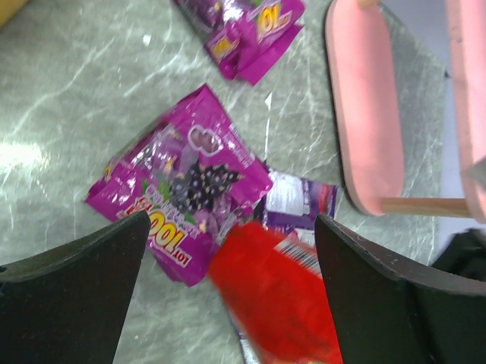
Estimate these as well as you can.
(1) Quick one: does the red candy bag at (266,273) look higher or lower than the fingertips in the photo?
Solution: Lower
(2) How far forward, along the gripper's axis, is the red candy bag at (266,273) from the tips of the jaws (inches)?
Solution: 0.5
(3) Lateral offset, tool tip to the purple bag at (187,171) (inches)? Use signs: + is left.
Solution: +1.9
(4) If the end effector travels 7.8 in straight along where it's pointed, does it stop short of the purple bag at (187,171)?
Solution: No
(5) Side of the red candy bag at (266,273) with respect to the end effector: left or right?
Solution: right
